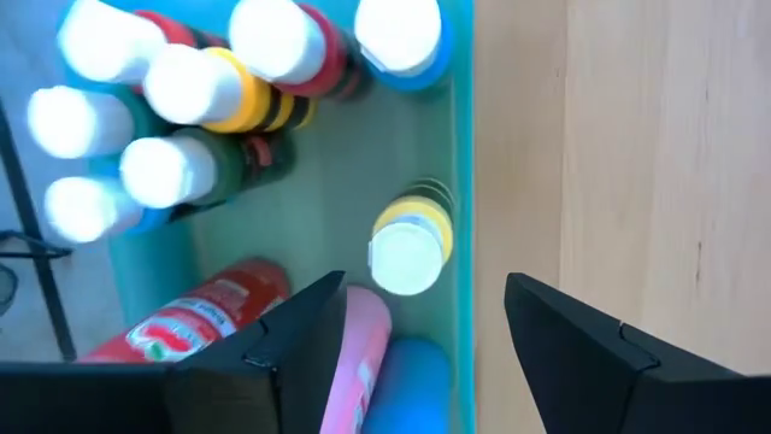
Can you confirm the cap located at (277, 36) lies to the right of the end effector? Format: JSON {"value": false}
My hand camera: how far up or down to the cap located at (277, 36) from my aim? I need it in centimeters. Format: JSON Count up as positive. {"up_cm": 6.8}
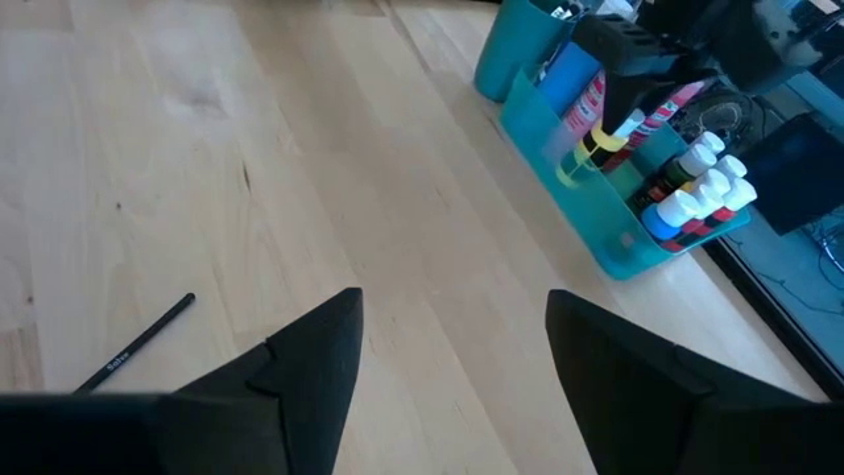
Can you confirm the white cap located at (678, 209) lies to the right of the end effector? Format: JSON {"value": true}
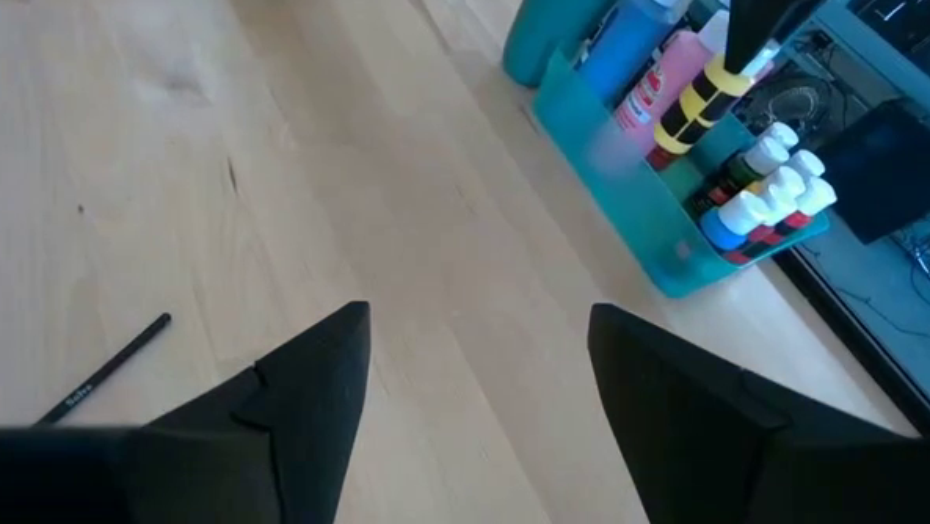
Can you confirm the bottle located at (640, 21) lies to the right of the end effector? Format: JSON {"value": true}
